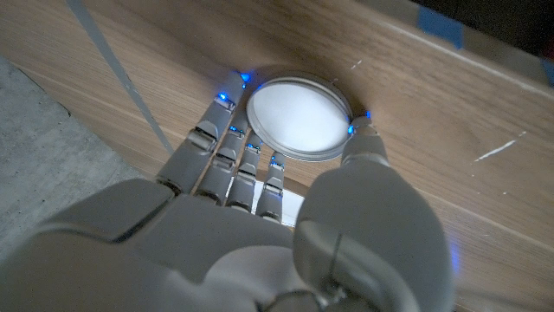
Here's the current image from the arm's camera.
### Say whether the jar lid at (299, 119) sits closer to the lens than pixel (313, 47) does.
no

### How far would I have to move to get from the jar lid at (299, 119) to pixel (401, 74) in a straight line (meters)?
0.066

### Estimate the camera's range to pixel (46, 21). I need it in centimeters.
17.5

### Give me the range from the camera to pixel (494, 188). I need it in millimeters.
151

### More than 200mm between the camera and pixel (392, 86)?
no

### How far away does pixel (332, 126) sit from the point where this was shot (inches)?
5.5

